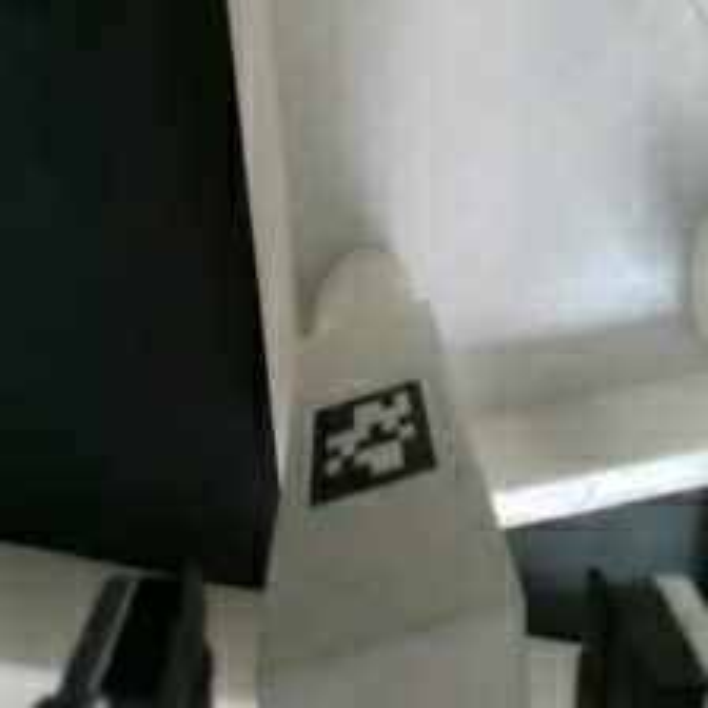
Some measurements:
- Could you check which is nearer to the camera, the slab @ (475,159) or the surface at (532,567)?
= slab @ (475,159)
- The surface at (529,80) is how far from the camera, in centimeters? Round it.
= 13
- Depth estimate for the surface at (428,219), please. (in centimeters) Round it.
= 14
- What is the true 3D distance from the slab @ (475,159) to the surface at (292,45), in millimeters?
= 52
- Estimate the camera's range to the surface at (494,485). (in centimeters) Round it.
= 13
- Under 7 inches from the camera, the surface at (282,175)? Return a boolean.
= True
